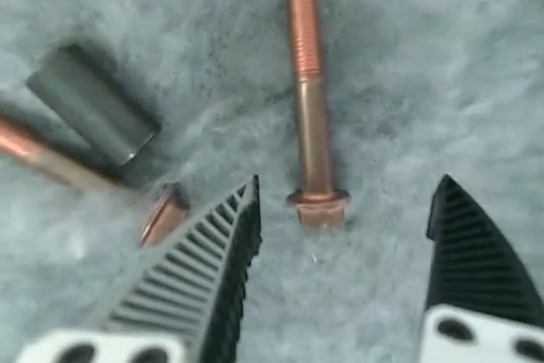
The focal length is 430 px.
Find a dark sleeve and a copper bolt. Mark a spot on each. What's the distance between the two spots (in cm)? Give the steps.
Dark sleeve: pixel (91, 102), depth ≈ 12.6 cm
Copper bolt: pixel (309, 102), depth ≈ 13.1 cm
Gap across the image ≈ 6.3 cm
Depth gap = 13.1 − 12.6 = 0.5 cm
Straight-line distance = √(gap across the image² + depth gap²) = √(6.3² + 0.5²) = 6.3 cm
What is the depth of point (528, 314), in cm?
7.9
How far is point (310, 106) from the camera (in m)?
0.131
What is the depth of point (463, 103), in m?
0.138
